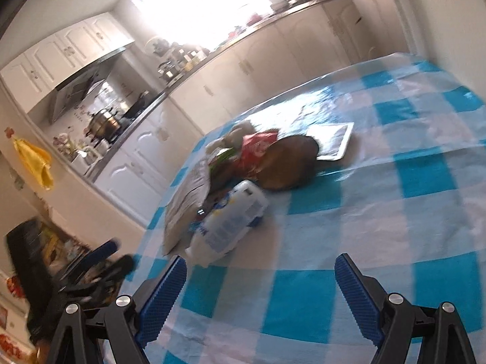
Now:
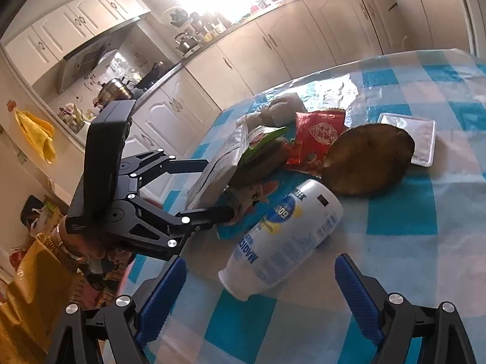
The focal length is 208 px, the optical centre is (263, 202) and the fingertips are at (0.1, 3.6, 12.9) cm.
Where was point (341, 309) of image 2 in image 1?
[268, 267]
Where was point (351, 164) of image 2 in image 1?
[275, 168]
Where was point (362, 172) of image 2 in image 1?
[283, 172]
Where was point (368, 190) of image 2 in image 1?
[289, 184]
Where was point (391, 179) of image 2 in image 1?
[304, 174]
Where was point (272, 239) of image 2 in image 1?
[216, 219]
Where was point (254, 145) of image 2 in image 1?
[212, 165]
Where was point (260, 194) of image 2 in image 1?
[218, 198]
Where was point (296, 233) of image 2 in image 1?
[231, 214]
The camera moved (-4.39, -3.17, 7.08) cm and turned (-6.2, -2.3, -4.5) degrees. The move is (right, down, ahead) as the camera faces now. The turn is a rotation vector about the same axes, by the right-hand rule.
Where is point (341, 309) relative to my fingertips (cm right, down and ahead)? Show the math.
In image 1: (268, 267)
Lens distortion: too large to triangulate
Depth ~ 11.8 cm
Right of the camera ~ 5.2 cm
Down from the camera ~ 7.2 cm
From the fingertips = (right, down, depth) - fingertips = (5.2, 7.2, 11.8) - (0.1, 3.6, 12.9) = (5.1, 3.6, -1.1) cm
Between the fingers? no
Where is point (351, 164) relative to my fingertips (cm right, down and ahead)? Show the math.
In image 1: (275, 168)
Lens distortion: too large to triangulate
Depth ~ 15.4 cm
Right of the camera ~ 7.1 cm
Down from the camera ~ -3.0 cm
From the fingertips = (right, down, depth) - fingertips = (7.1, -3.0, 15.4) - (0.1, 3.6, 12.9) = (7.0, -6.6, 2.5) cm
Between the fingers? no
